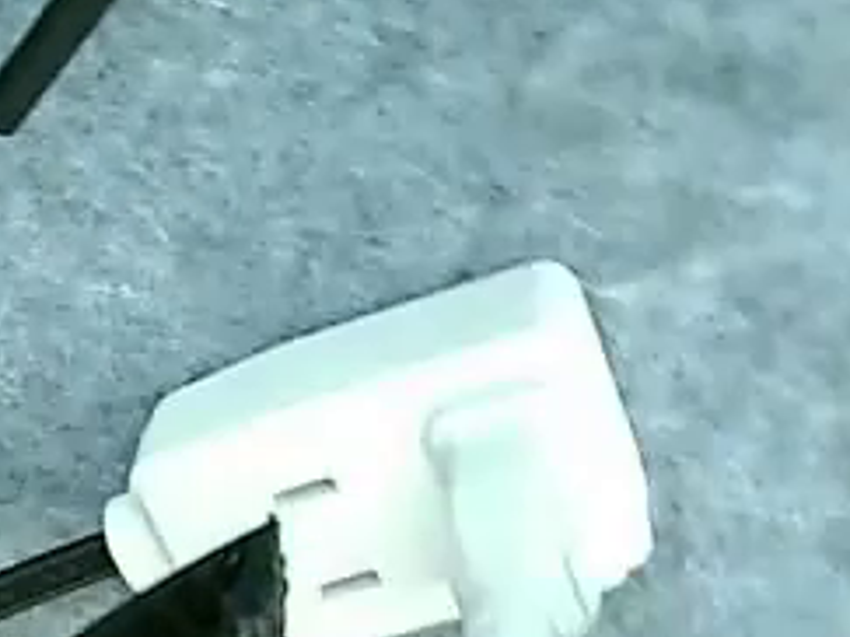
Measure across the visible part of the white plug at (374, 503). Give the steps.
Actual span ≈ 3.4 cm
Edge pixels: (320, 334), (415, 627)
Span in the image = √((415 - 320)² + (627 - 334)²) = 308 px
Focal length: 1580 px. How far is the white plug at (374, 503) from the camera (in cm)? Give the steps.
Depth = focal length · actual span / span in the image = 1580 · 3.4 / 308 = 17.4 cm
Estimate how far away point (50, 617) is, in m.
0.197
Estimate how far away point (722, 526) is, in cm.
18.5
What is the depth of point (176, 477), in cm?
16.8
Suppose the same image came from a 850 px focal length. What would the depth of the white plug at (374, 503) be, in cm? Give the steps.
Depth = focal length · actual span / span in the image = 850 · 3.4 / 308 = 9.4 cm
